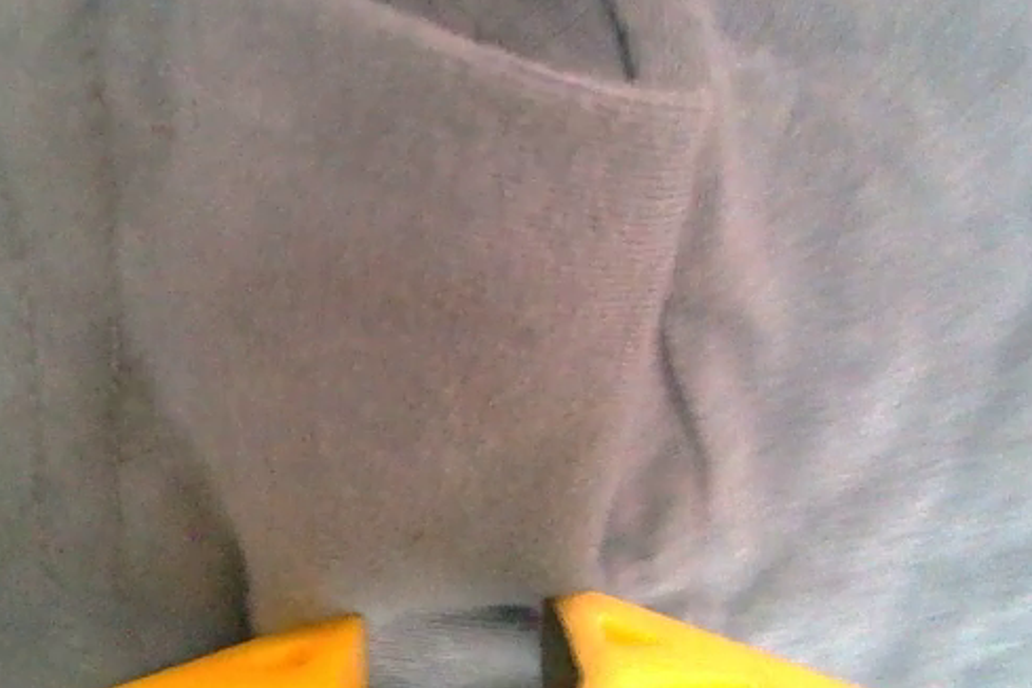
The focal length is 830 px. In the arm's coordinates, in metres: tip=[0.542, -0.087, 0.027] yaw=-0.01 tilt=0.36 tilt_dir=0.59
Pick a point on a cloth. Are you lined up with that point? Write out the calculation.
Cloth: pixel (427, 228)
Spot straight below the gripper: (453, 634)
Gap right in the image: about -0.001 m
Gap up in the image: about 0.046 m
Image right, in the arm's axes = (cos(yaw), sin(yaw)) = (cos(-0.01), sin(-0.01)) = (1.000, -0.010)
Image up, in the arm's axes = (-sin(yaw), cos(yaw)) = (0.010, 1.000)
Move = gap right * image right + gap up * image up = -0.001 * (1.000, -0.010) + 0.046 * (0.010, 1.000) = (-0.001, 0.046) m
New position = tip + move = (0.542, -0.087) + (-0.001, 0.046) = (0.541, -0.041) m
Distance to move = sqrt((-0.001)^2 + 0.046^2) = 0.046 m
Lined up (within 0.02 m)? 0.046 >= 0.02, so no
